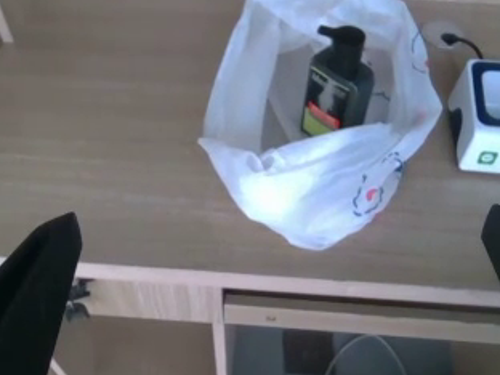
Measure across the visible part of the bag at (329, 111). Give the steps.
Physical span ~ 21.4 cm
Opposite edges: (226, 51), (409, 159)
Span in pixels = sqrt((409 - 226)**2 + (159 - 51)**2) = 212 px
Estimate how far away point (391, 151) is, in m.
0.46
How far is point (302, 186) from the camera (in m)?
0.44
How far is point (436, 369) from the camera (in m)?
1.14
